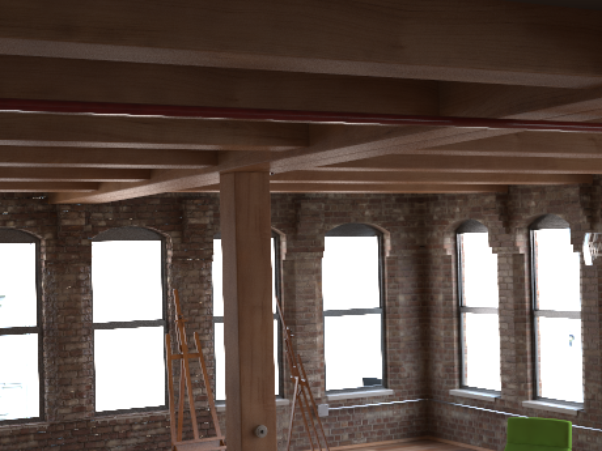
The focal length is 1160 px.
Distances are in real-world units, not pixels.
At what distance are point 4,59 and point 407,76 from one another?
1751 mm

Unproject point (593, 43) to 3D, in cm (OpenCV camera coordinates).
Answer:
(116, -72, 457)

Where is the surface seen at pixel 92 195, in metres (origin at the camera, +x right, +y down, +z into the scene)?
(-2.03, -0.29, 11.41)

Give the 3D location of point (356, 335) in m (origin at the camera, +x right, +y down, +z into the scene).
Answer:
(0.71, 1.41, 14.81)

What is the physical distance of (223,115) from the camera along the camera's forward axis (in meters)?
4.73

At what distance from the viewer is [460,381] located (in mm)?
14666

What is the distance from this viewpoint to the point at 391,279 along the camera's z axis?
14.9m

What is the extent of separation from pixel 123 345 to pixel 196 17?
9.97m

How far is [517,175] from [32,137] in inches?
249

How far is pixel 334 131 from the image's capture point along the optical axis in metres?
7.01

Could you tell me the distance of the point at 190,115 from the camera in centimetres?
467

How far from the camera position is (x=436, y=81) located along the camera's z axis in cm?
598

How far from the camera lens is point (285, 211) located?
1419 cm

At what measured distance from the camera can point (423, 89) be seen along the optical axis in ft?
19.5

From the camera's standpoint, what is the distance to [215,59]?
398 centimetres

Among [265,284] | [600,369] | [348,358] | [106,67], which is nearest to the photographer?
[106,67]

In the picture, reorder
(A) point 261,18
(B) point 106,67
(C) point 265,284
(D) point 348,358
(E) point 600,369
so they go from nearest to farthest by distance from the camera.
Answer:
(A) point 261,18
(B) point 106,67
(C) point 265,284
(E) point 600,369
(D) point 348,358

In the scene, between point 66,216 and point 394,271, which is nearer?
point 66,216

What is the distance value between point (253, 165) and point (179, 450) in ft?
13.9

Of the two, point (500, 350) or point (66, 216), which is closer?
point (66, 216)

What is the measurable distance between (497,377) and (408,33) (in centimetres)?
1032

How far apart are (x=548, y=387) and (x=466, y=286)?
197 cm
